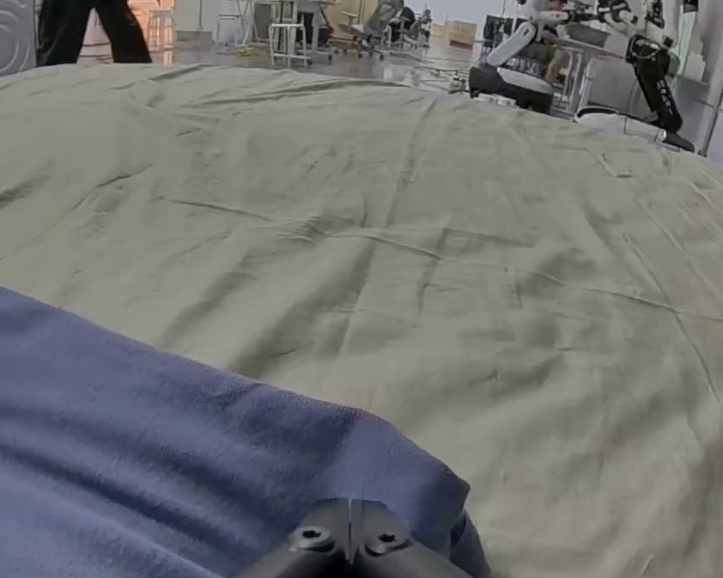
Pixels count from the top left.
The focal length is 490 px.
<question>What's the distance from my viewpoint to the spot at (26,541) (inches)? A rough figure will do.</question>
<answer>4</answer>
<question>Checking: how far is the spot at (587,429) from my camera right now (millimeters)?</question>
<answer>182</answer>
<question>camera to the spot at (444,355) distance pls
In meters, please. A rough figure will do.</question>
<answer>0.21</answer>
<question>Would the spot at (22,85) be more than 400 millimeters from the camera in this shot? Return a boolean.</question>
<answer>True</answer>
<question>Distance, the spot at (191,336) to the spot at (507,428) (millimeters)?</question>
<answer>137</answer>
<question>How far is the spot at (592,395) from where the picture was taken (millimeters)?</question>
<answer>200</answer>
